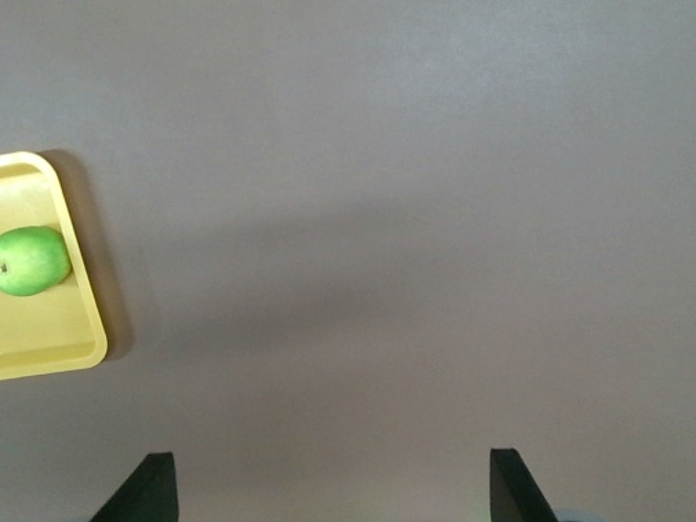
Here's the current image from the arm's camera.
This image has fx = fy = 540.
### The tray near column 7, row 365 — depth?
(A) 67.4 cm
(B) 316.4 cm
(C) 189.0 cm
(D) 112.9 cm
A

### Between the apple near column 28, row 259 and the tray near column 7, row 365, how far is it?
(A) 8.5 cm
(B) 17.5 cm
B

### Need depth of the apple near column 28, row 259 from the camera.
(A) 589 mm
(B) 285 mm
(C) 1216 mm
A

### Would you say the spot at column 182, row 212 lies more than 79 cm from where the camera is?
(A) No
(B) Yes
A

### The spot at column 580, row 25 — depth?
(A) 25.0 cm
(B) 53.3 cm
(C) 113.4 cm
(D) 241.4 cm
B

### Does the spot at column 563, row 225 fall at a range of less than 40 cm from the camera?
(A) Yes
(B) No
B

